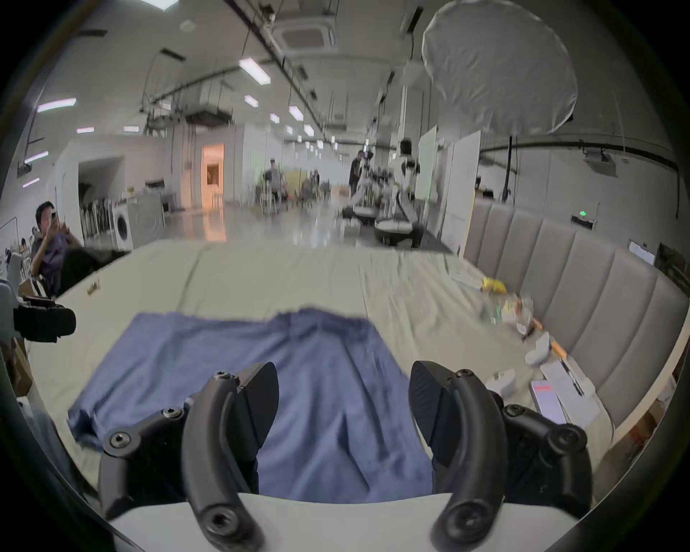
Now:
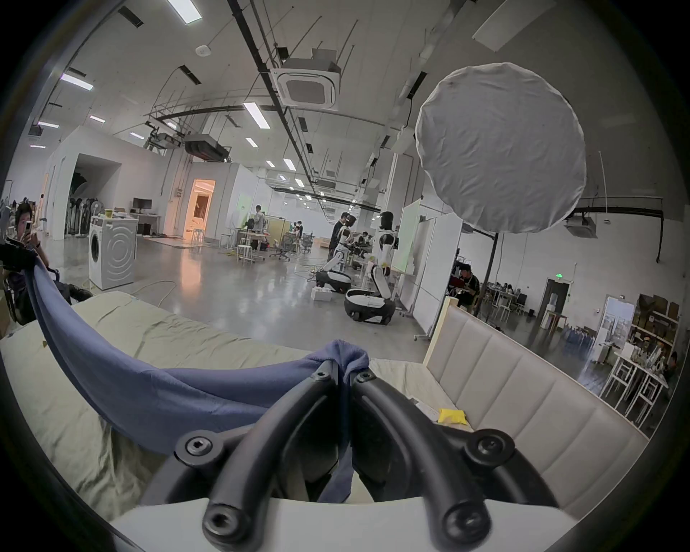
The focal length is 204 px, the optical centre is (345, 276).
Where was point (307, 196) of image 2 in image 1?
[319, 144]
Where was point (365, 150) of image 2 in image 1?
[372, 87]
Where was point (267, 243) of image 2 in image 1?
[286, 194]
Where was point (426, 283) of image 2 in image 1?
[451, 206]
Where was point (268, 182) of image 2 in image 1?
[277, 136]
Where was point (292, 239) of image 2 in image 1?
[311, 185]
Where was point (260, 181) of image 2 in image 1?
[268, 136]
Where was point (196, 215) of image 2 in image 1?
[210, 183]
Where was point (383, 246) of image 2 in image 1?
[405, 171]
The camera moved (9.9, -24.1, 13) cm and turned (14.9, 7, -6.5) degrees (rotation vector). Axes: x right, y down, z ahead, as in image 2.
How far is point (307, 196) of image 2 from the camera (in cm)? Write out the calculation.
In image 1: (319, 144)
Lens distortion: too large to triangulate
Depth by eye ≈ 694.1 cm
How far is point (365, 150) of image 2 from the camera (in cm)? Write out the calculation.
In image 1: (372, 87)
Lens distortion: too large to triangulate
Depth by eye ≈ 628.7 cm
